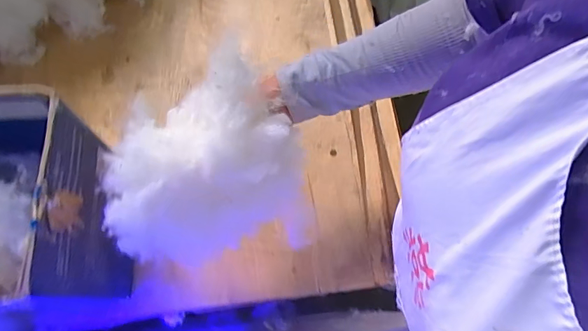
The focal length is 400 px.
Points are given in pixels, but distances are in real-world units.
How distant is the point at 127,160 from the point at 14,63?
17.13 inches

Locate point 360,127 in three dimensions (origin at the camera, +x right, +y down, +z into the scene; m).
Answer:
(0.095, -0.053, 0.568)

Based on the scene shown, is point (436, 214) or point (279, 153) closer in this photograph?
point (436, 214)

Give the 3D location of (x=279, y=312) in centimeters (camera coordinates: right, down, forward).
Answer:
(-2.0, 20.3, 55.2)

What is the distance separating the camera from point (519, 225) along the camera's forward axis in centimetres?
18.4

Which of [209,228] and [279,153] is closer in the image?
[279,153]

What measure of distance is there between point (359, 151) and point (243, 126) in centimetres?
28.2

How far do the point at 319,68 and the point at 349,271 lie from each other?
26.3 cm

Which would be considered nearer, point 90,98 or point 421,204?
point 421,204

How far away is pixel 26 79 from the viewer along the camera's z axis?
1.826 feet

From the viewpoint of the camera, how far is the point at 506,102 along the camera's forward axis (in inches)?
7.68

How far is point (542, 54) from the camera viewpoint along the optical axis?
183mm

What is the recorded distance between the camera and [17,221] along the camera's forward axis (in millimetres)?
381

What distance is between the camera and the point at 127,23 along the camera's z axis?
626mm

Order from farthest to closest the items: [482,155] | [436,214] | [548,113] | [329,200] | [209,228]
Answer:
1. [329,200]
2. [209,228]
3. [436,214]
4. [482,155]
5. [548,113]

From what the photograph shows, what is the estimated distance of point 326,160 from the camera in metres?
0.56

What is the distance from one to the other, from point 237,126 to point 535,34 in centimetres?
20.2

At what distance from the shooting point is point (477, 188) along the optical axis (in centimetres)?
20.5

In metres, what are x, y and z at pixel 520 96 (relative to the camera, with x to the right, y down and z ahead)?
(0.107, -0.033, 0.188)

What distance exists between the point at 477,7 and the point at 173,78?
0.43 metres

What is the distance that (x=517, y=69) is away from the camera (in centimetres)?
19.2

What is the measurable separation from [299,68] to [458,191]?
0.692 feet

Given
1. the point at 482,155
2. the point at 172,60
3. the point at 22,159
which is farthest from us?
the point at 172,60
